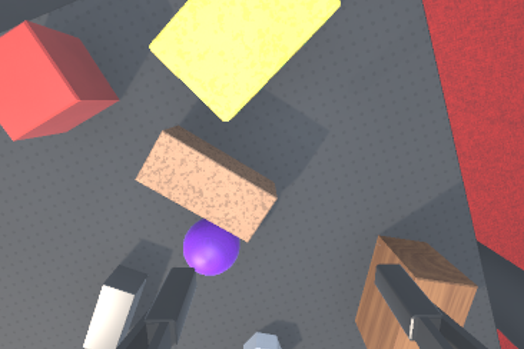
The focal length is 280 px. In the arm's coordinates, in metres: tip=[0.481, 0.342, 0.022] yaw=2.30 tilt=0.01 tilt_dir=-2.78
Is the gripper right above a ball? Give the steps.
Ball: at (209, 248)
Going straight down, the gripper lands at: (272, 188)
Offset right in the picture ≈ -0.046 m
Offset up in the picture ≈ -0.029 m
Picture right, in the arm's axes = (cos(yaw), sin(yaw)) = (cos(2.30), sin(2.30)) = (-0.666, 0.746)
Picture up, in the arm's axes = (-sin(yaw), cos(yaw)) = (-0.746, -0.666)
Move = offset right · picture right + offset up · picture up = -0.046 · (-0.666, 0.746) + (-0.029) · (-0.746, -0.666) = (0.052, -0.015) m
Target = tip + move = (0.481, 0.342) + (0.052, -0.015) = (0.533, 0.327) m
Distance to move = √(0.052² + (-0.015)²) = 0.054 m
Lined up (within 0.02 m)? 0.054 ≥ 0.02, so no
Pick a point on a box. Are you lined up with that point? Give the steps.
Box: at (208, 182)
Going straight down, the gripper lands at: (272, 188)
Offset right in the picture ≈ -0.045 m
Offset up in the picture ≈ 0.017 m
Picture right, in the arm's axes = (cos(yaw), sin(yaw)) = (cos(2.30), sin(2.30)) = (-0.666, 0.746)
Picture up, in the arm's axes = (-sin(yaw), cos(yaw)) = (-0.746, -0.666)
Move = offset right · picture right + offset up · picture up = -0.045 · (-0.666, 0.746) + 0.017 · (-0.746, -0.666) = (0.017, -0.045) m
Target = tip + move = (0.481, 0.342) + (0.017, -0.045) = (0.498, 0.297) m
Distance to move = √(0.017² + (-0.045)²) = 0.048 m
Lined up (within 0.02 m)? 0.048 ≥ 0.02, so no
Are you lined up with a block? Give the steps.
Block: at (384, 326)
Going straight down, the gripper lands at: (272, 188)
Offset right in the picture ≈ 0.080 m
Offset up in the picture ≈ -0.095 m
Picture right, in the arm's axes = (cos(yaw), sin(yaw)) = (cos(2.30), sin(2.30)) = (-0.666, 0.746)
Picture up, in the arm's axes = (-sin(yaw), cos(yaw)) = (-0.746, -0.666)
Move = offset right · picture right + offset up · picture up = 0.080 · (-0.666, 0.746) + (-0.095) · (-0.746, -0.666) = (0.018, 0.123) m
Target = tip + move = (0.481, 0.342) + (0.018, 0.123) = (0.499, 0.465) m
Distance to move = √(0.018² + 0.123²) = 0.124 m
Lined up (within 0.02 m)? 0.124 ≥ 0.02, so no
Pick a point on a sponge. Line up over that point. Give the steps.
Sponge: at (245, 20)
Going straight down, the gripper lands at: (272, 188)
Offset right in the picture ≈ -0.017 m
Offset up in the picture ≈ 0.117 m
Picture right, in the arm's axes = (cos(yaw), sin(yaw)) = (cos(2.30), sin(2.30)) = (-0.666, 0.746)
Picture up, in the arm's axes = (-sin(yaw), cos(yaw)) = (-0.746, -0.666)
Move = offset right · picture right + offset up · picture up = -0.017 · (-0.666, 0.746) + 0.117 · (-0.746, -0.666) = (-0.076, -0.091) m
Target = tip + move = (0.481, 0.342) + (-0.076, -0.091) = (0.405, 0.251) m
Distance to move = √((-0.076)² + (-0.091)²) = 0.119 m
Lined up to begin with (within 0.02 m)? 0.119 ≥ 0.02, so no
